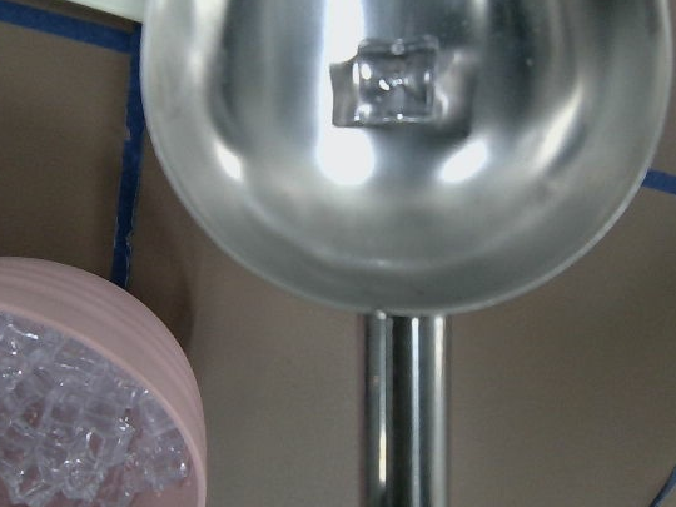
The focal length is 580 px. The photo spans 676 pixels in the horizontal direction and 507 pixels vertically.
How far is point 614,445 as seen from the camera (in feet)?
1.304

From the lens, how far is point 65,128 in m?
0.289

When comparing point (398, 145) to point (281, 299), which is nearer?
point (398, 145)

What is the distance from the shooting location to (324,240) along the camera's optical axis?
0.188m

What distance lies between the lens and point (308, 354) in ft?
1.170

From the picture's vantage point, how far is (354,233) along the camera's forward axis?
0.188 metres

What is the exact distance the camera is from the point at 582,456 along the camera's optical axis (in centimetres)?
40.2

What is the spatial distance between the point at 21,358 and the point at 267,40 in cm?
20.9

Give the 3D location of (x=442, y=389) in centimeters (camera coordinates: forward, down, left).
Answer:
(12.4, 2.9, -2.2)

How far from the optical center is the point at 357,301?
17.1cm

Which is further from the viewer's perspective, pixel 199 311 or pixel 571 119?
pixel 199 311

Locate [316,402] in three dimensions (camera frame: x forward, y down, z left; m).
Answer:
(0.375, 0.097, 0.014)

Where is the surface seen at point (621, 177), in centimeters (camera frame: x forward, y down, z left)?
(19.6, -2.6, -9.7)

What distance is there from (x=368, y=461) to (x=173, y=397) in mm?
155

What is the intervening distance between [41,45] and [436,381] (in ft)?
0.818

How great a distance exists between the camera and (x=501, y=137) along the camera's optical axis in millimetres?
192

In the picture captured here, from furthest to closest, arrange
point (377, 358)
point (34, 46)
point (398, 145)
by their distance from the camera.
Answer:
1. point (34, 46)
2. point (398, 145)
3. point (377, 358)

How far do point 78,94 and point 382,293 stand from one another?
0.202 m

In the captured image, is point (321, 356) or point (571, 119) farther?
point (321, 356)

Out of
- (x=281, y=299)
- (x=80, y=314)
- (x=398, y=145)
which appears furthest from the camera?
(x=281, y=299)

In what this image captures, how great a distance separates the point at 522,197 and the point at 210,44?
0.112 metres

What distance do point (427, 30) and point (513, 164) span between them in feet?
0.171

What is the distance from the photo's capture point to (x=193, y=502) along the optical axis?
29.9 cm
